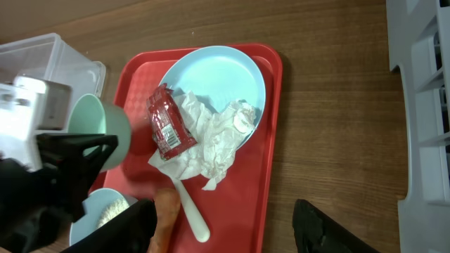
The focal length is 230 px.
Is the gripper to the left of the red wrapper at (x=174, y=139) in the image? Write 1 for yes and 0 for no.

0

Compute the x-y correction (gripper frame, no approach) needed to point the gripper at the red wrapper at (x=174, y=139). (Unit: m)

0.069 meters to the left; 0.078 meters down

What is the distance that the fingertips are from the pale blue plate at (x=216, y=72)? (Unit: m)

0.295 meters

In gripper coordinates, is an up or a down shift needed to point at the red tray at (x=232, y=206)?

down

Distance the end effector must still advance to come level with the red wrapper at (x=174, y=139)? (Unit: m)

0.210 meters

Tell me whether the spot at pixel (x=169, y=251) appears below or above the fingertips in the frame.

below

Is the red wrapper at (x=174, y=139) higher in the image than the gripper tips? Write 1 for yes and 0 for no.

1

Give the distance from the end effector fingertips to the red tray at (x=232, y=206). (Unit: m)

0.220 meters

